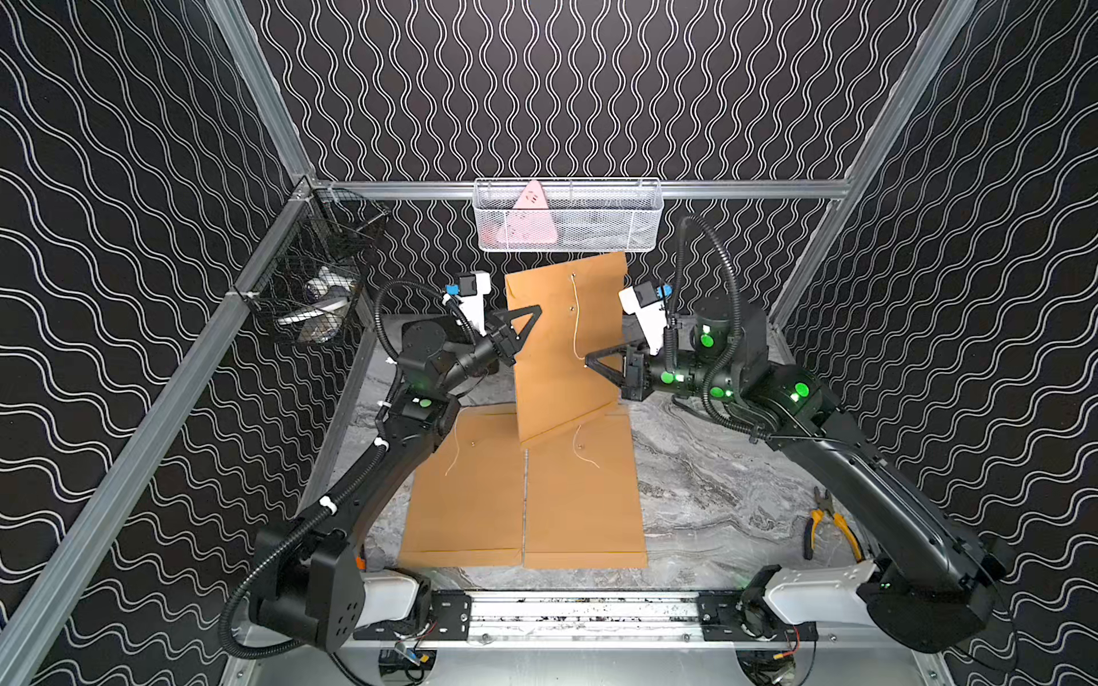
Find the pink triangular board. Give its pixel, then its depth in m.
(530, 221), 0.880 m
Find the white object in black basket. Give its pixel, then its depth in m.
(327, 294), 0.884 m
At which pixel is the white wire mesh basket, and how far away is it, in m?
(630, 215), 0.863 m
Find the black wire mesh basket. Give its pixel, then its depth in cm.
(306, 288), 85.2 cm
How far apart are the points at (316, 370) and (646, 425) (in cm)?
78.0
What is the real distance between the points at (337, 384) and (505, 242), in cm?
57.2
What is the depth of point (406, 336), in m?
0.561
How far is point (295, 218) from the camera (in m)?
0.859
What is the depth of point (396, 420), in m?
0.564
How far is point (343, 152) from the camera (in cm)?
90.9
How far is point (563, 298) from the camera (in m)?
0.713
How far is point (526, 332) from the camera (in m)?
0.675
